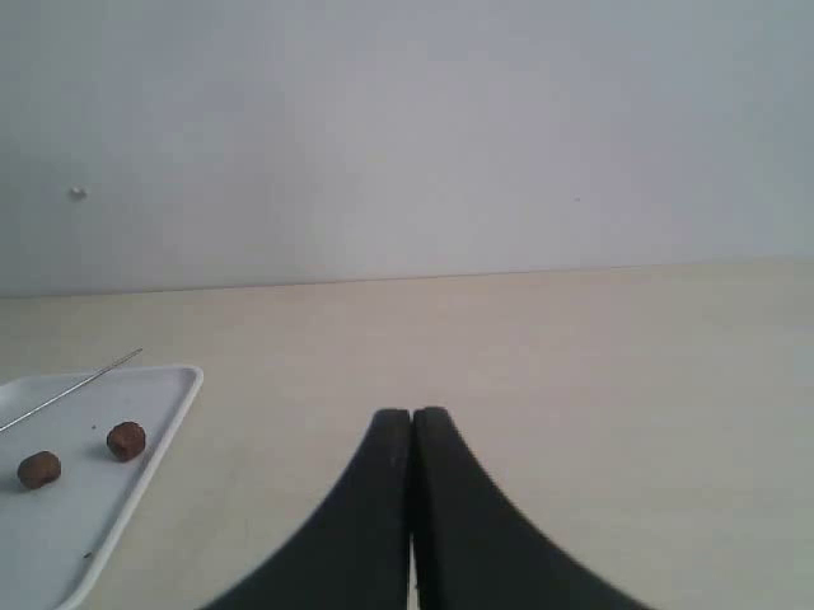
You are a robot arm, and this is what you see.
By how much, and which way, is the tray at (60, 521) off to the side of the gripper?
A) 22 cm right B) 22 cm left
B
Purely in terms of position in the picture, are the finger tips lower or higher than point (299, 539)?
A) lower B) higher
B
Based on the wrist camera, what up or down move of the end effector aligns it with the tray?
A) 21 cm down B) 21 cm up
A
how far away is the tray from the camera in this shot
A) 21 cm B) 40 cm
B
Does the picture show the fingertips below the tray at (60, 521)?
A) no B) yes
A
